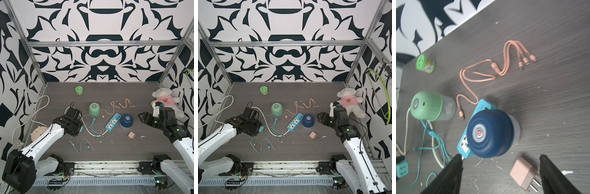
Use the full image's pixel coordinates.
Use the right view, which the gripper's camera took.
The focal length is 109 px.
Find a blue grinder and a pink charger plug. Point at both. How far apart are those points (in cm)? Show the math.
Blue grinder: pixel (490, 133), depth ≈ 18.2 cm
Pink charger plug: pixel (523, 174), depth ≈ 22.9 cm
Offset across the image ≈ 11.5 cm
Depth offset = 22.9 - 18.2 = 4.7 cm
Total distance = √(offset across the image² + depth offset²) = √(11.5² + 4.7²) = 12.4 cm
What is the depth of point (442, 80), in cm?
48.5
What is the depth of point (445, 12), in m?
0.477
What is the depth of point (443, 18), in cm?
49.5
